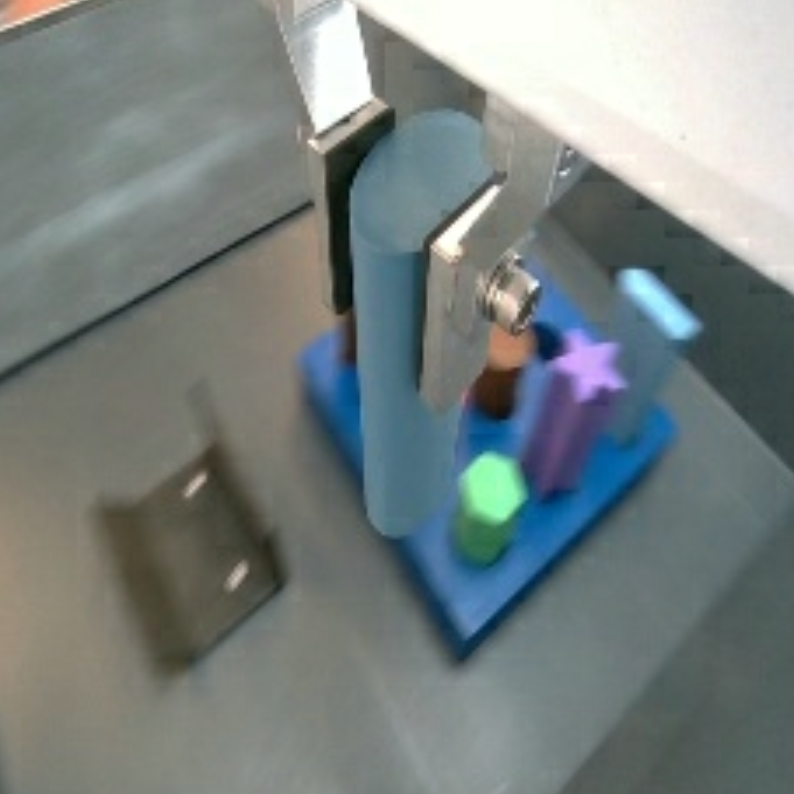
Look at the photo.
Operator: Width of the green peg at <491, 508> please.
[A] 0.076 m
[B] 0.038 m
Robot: [B]
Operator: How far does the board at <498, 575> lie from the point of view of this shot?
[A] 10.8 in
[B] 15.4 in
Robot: [B]
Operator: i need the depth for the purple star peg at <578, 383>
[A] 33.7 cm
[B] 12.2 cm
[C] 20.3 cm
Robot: [A]
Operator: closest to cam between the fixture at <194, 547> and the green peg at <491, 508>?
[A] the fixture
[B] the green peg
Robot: [B]
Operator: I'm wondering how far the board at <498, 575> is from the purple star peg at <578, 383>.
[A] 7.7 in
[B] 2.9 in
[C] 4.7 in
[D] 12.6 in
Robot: [C]
